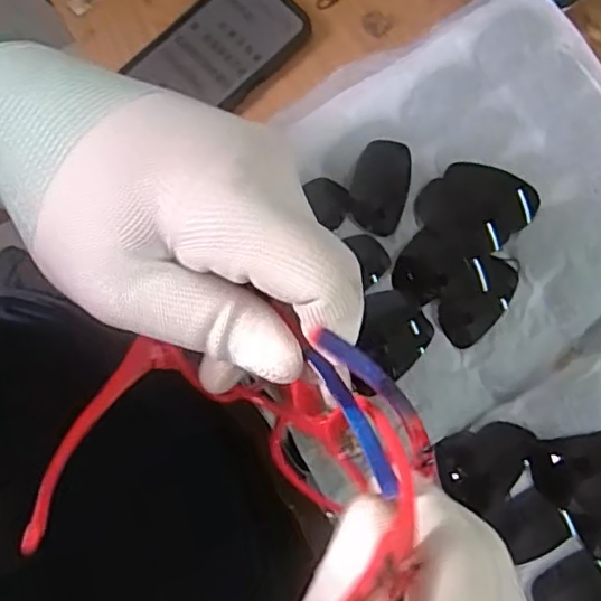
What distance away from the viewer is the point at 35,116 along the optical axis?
9.11 inches

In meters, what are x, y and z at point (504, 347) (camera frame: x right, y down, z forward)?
(0.118, 0.027, 0.376)

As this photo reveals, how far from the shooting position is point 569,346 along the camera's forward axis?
385 millimetres

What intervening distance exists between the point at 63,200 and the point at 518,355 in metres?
0.267

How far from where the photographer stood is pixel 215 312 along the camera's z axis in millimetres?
211

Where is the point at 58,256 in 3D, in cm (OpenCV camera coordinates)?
(-6.8, -1.3, 20.8)

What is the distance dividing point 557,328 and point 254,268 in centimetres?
24.2

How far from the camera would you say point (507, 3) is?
407 millimetres

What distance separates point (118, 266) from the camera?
0.204m

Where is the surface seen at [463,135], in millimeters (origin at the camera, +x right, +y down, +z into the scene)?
(99, -97, 395)

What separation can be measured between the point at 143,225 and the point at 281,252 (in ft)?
0.131

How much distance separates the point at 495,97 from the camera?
39.7cm

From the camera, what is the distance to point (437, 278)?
15.88 inches

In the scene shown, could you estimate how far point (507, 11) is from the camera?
40.4cm

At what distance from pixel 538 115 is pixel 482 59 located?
0.048 metres

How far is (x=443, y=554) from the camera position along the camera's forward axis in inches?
7.32
